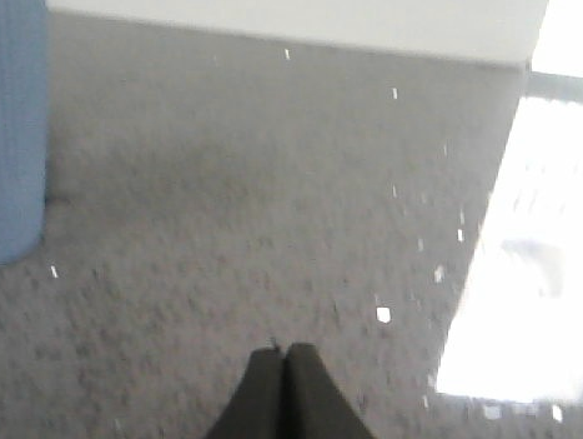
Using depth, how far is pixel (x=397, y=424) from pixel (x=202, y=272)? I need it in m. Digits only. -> 0.099
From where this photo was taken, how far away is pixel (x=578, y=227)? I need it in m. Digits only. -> 0.326
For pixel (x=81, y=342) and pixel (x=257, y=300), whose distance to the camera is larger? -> pixel (x=257, y=300)
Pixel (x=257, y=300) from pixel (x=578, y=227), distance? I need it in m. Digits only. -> 0.190
